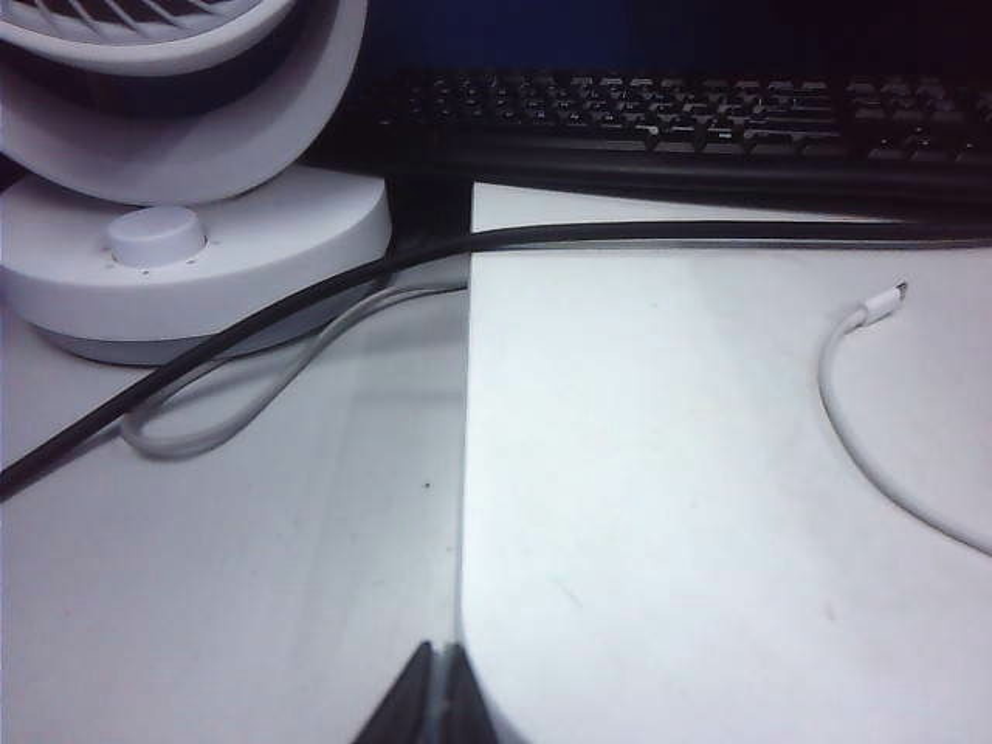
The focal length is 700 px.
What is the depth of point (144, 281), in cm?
29.9
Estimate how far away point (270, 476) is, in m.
0.27
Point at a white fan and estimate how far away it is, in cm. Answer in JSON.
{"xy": [121, 282], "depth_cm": 30.0}
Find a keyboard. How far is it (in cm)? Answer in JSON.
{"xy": [896, 138], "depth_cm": 34.2}
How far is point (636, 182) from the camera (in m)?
0.35
